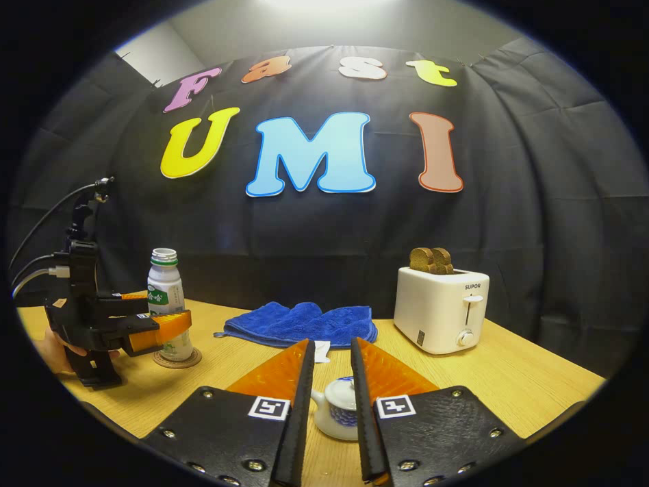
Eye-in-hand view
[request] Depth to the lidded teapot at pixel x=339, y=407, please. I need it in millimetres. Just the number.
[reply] 132
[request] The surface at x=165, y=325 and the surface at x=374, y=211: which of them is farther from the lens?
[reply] surface at x=374, y=211
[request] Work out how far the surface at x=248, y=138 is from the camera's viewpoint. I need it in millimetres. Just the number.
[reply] 594
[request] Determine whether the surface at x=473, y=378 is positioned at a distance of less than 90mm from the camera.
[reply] No
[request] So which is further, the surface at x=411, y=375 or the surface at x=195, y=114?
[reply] surface at x=195, y=114
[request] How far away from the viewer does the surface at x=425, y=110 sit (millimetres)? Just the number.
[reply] 547
